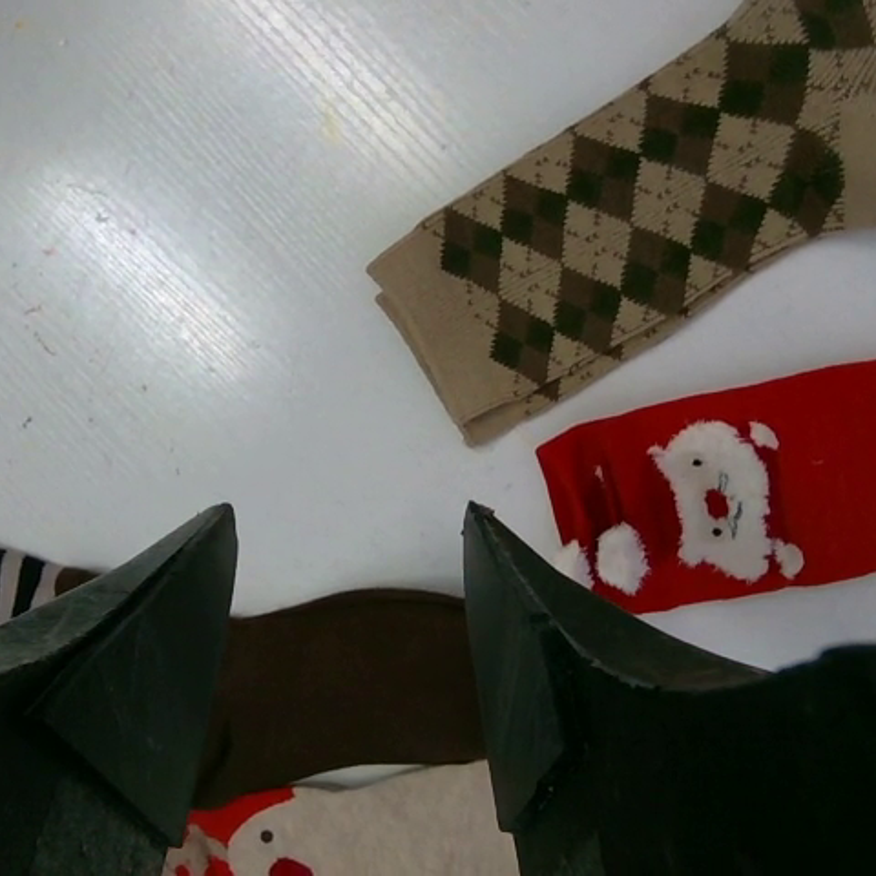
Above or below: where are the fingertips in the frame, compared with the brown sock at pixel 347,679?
above
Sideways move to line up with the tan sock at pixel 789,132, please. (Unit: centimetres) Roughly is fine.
right: 15 centimetres
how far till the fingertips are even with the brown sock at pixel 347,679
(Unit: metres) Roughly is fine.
0.04 metres
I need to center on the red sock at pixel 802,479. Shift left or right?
right
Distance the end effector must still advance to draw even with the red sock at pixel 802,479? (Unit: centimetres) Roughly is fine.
8 centimetres
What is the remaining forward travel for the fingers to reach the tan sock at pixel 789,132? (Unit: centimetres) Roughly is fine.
15 centimetres
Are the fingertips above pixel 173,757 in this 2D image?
yes
